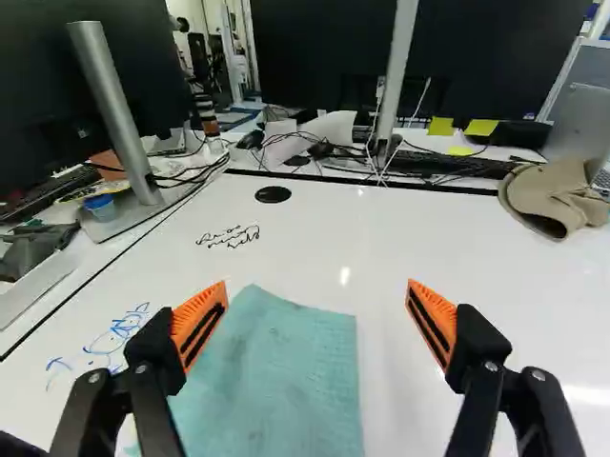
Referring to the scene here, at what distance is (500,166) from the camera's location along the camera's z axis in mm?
651

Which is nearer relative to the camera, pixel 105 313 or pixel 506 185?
pixel 105 313

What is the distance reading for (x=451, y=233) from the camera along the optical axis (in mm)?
446

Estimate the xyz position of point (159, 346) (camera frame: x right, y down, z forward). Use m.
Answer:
(-0.075, 0.053, 0.110)

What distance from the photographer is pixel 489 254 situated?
15.69 inches

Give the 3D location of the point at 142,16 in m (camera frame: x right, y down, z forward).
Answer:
(-0.406, -0.525, 0.512)

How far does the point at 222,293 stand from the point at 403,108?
68.6cm

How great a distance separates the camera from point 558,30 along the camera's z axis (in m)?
0.452

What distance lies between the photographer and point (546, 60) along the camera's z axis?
1.619ft

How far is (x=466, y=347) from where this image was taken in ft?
0.363

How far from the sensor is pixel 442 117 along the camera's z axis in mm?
630

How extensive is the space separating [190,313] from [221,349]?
124 millimetres

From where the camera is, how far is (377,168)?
2.125 ft

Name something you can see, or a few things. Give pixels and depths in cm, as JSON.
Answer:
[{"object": "bench", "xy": [429, 239], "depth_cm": 43.1}, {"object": "green towel", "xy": [277, 382], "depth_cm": 22.0}, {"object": "beige cap", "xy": [555, 199], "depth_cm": 50.6}]

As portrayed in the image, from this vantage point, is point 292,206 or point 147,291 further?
point 292,206

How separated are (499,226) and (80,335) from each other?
0.717 meters

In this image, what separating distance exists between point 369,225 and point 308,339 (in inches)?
11.05

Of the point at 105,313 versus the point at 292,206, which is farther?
the point at 292,206
